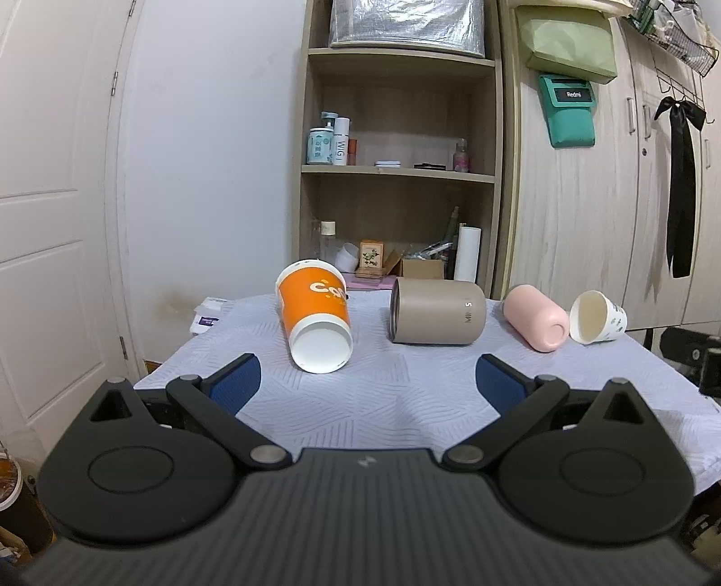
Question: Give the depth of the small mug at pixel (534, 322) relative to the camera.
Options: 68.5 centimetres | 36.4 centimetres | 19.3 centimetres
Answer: 36.4 centimetres

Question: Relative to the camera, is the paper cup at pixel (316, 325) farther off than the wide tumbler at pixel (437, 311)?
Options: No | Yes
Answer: No

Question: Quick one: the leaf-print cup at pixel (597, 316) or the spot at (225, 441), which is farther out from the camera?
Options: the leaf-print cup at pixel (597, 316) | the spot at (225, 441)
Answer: the leaf-print cup at pixel (597, 316)

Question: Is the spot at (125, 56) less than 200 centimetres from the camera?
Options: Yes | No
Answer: Yes

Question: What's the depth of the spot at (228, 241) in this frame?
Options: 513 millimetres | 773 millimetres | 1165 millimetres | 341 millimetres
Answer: 1165 millimetres

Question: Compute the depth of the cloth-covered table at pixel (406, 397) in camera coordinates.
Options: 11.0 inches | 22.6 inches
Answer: 11.0 inches

